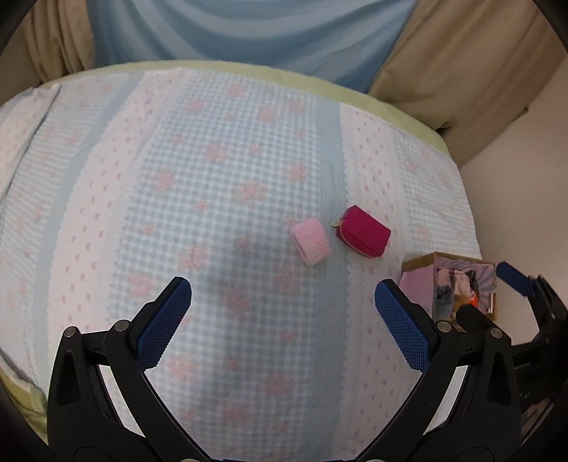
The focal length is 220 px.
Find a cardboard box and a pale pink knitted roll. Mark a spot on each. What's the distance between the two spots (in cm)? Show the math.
Cardboard box: at (458, 284), depth ≈ 38.6 cm
Pale pink knitted roll: at (311, 241), depth ≈ 37.0 cm
Gap across the image ≈ 40.4 cm
Depth gap = 38.6 - 37.0 = 1.6 cm
Straight-line distance = sqrt(gap across the image^2 + depth gap^2) = sqrt(40.4^2 + 1.6^2) = 40.4 cm
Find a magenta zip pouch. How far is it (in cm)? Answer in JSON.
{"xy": [364, 235], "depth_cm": 39.4}
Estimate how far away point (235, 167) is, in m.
0.422
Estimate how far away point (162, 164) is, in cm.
38.5
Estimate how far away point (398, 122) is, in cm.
62.8
